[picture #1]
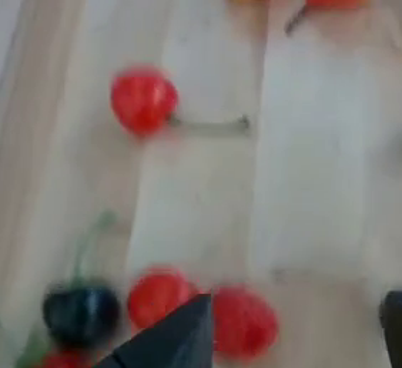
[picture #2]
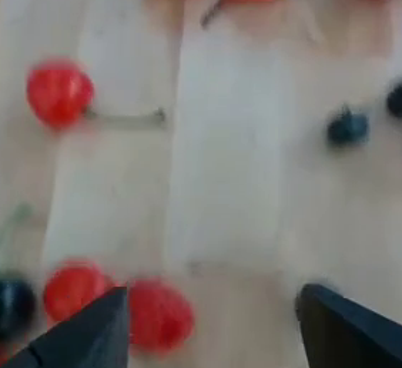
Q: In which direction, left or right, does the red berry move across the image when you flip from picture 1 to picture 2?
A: left
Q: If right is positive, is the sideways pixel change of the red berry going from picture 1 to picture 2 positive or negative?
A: negative
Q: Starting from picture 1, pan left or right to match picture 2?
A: right
